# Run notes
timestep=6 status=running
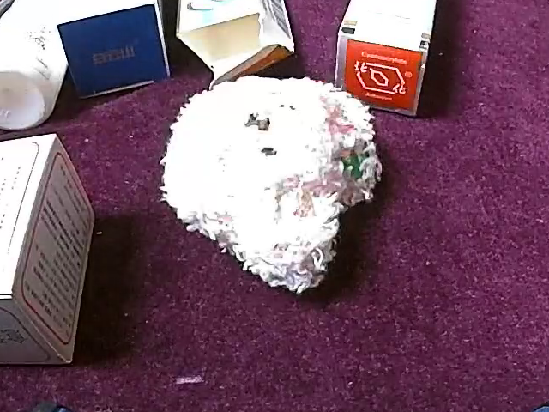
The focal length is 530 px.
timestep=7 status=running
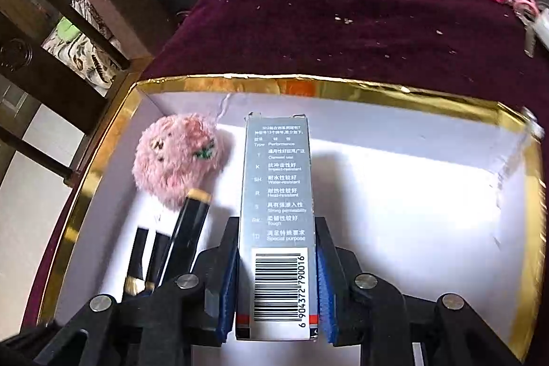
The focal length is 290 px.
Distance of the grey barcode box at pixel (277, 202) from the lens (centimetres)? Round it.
11
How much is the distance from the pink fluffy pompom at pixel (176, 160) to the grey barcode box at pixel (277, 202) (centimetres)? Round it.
7
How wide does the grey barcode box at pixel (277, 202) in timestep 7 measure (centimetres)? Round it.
3
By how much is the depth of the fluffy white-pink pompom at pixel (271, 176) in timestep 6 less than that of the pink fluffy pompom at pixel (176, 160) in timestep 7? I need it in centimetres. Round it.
4
